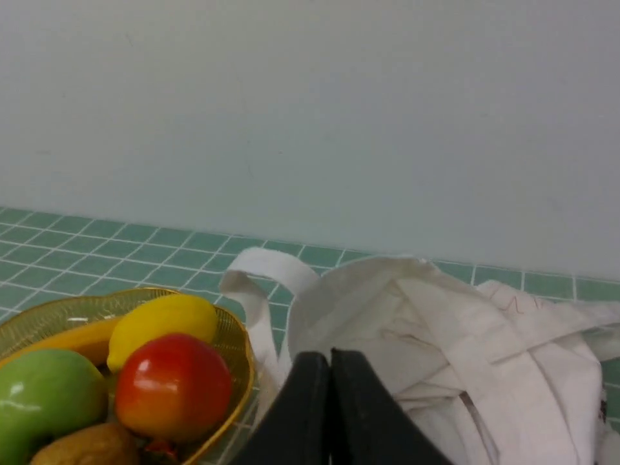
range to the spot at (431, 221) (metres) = 0.667
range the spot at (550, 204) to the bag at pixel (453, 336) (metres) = 0.243
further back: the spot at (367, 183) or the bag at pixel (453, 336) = spot at (367, 183)
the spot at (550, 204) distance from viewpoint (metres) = 0.621
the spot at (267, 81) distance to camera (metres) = 0.625
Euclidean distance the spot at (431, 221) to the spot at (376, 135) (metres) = 0.120
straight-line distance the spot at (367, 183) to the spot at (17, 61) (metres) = 0.437
